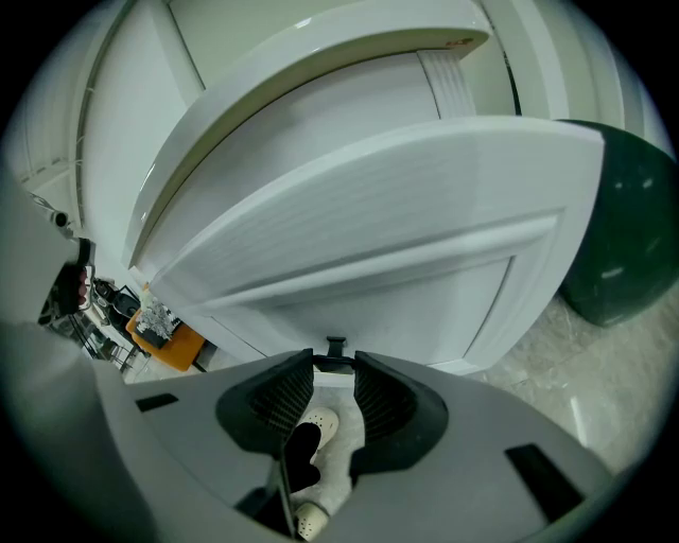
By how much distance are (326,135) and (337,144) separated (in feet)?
0.056

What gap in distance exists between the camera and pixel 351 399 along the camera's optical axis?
0.486 meters

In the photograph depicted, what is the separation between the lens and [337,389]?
0.531 m

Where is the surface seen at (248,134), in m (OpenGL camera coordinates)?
(-0.110, 0.171, -0.145)

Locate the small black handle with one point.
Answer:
(336,347)

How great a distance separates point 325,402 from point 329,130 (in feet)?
2.413

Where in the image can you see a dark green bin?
(622, 245)

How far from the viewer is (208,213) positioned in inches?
8.76

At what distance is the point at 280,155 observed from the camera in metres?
0.164

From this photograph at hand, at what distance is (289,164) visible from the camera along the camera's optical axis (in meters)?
0.171

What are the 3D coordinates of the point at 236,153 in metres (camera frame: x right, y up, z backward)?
(-0.134, 0.157, -0.161)

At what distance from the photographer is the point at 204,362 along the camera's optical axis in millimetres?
771

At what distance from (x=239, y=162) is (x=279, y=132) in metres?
0.070

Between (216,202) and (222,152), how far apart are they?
8.0 centimetres

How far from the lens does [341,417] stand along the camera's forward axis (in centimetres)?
44.6

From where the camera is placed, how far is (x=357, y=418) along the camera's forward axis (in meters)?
0.430
